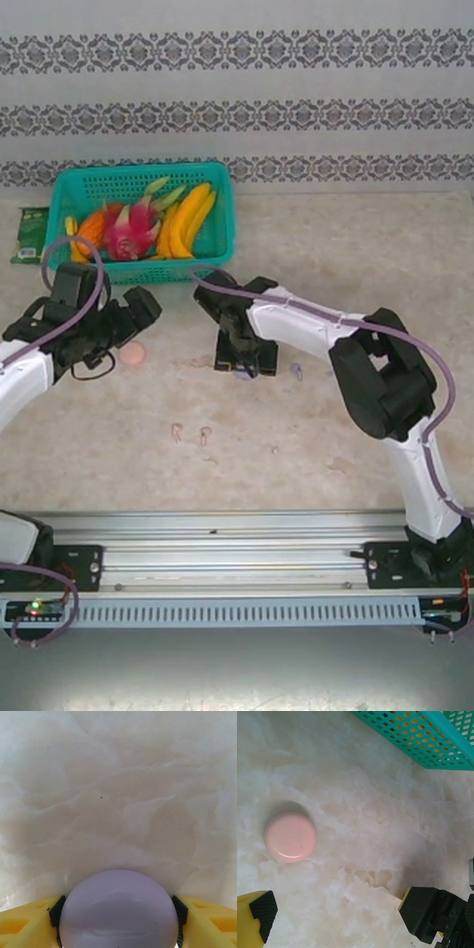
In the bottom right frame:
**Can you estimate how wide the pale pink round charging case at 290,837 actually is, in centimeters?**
Approx. 4.8 cm.

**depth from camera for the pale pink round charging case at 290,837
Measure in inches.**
Approx. 7.2 in.

